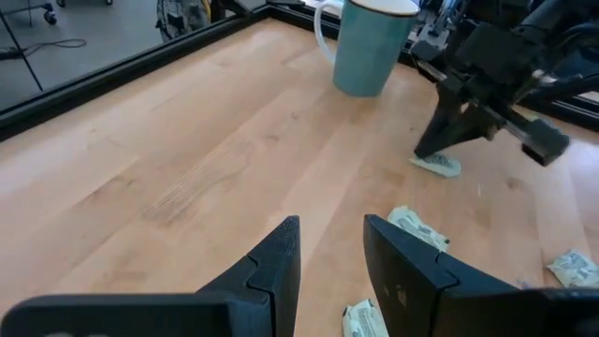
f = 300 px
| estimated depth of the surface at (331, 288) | 0.229 m. |
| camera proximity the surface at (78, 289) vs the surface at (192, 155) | The surface at (78, 289). |
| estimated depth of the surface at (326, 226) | 0.270 m. |
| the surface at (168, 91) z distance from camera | 0.379 m. |
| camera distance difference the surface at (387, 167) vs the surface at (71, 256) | 0.121 m. |
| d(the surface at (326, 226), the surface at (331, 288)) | 0.057 m. |
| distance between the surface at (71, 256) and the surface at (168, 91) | 0.229 m. |
